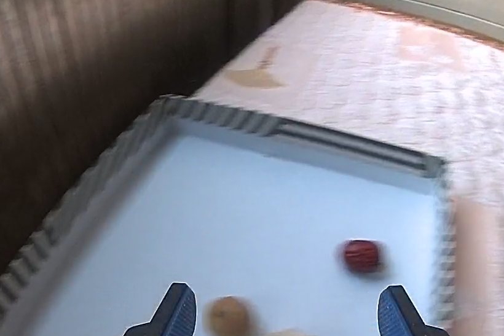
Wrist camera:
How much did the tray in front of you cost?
I can't tell from the photo
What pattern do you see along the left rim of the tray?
Grey and dark stripes
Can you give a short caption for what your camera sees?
Small round items in a shallow tray
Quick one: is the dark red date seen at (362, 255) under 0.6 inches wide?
No.
